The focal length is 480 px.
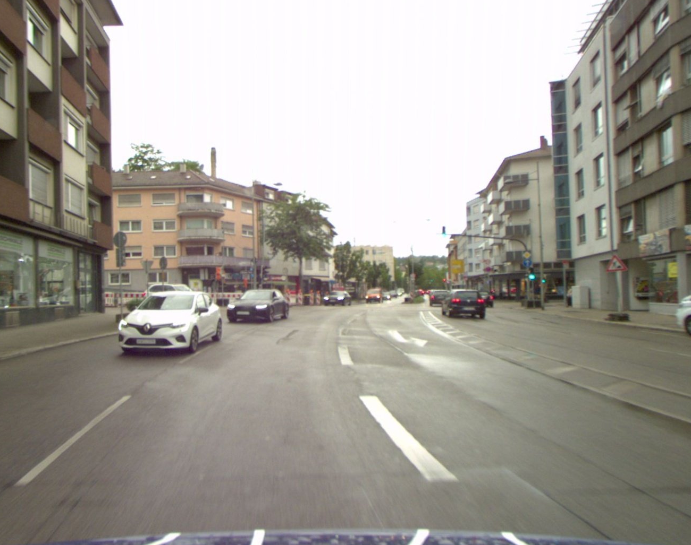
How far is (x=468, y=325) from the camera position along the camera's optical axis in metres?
20.6

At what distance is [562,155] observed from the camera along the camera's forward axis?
124ft

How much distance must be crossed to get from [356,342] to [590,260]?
2596 cm

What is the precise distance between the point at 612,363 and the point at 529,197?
50616 mm

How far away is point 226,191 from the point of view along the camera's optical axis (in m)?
52.5

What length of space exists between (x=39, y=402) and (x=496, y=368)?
26.6 feet

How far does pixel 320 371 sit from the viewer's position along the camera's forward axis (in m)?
9.21

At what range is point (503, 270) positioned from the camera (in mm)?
68075

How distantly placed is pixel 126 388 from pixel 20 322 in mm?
10938

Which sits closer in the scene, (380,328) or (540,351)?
(540,351)

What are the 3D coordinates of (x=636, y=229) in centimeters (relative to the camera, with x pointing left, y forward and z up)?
(-1407, 2748, 208)

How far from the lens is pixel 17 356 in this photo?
9.66 metres

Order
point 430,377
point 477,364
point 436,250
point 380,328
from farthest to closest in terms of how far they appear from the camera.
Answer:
point 436,250 → point 380,328 → point 477,364 → point 430,377

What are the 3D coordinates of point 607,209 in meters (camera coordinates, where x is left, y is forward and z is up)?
(-15.56, 33.57, 3.82)

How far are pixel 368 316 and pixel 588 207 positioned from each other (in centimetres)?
1734

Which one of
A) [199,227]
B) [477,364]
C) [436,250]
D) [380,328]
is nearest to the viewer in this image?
[477,364]

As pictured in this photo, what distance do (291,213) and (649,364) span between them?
142 ft

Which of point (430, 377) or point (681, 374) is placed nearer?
point (430, 377)

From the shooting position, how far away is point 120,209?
1882 inches

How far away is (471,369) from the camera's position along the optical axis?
9.83m

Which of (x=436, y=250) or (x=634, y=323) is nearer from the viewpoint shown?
(x=634, y=323)

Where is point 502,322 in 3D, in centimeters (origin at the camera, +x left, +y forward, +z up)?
(-662, 2315, -229)

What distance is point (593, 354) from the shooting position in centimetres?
1250
